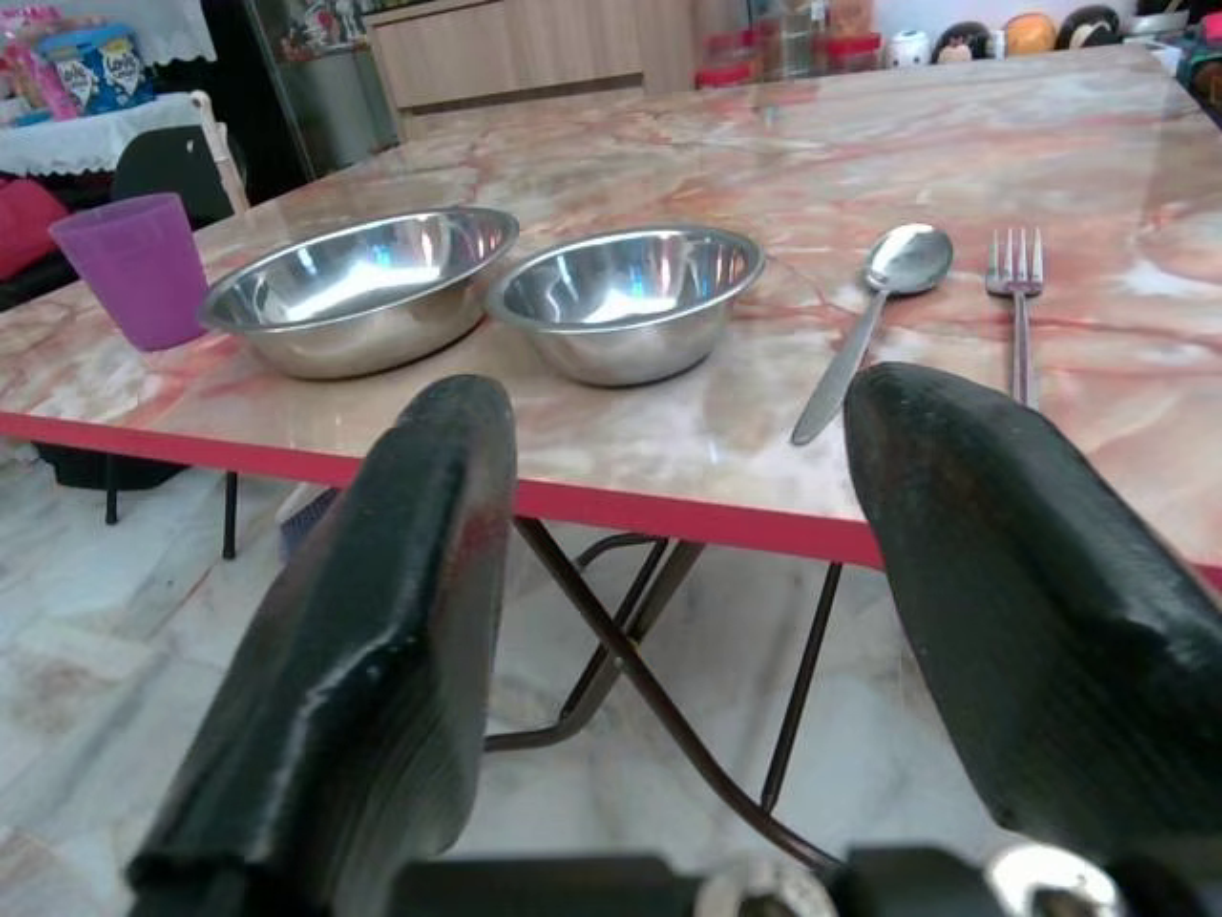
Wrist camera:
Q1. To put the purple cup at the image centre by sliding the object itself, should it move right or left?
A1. right

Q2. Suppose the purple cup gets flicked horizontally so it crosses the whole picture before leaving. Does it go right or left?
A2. right

